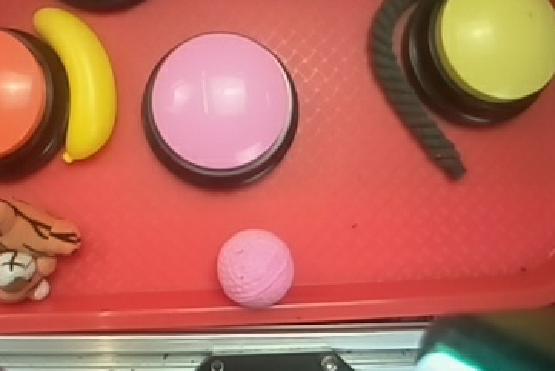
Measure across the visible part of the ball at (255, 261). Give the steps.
Physical size ≈ 4.0 cm
Endpoints: (255, 230), (255, 308)
Apparent size = 308 - 230 = 78 px
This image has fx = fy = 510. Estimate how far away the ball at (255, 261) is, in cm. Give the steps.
Depth = focal length * physical size / apparent size = 510 * 4.0 / 78 = 26.2 cm
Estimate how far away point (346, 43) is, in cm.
29.3
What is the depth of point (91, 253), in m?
0.29
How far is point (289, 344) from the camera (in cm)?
27.6
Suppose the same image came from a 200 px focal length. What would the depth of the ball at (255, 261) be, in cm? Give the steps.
Depth = focal length * physical size / apparent size = 200 * 4.0 / 78 = 10.3 cm
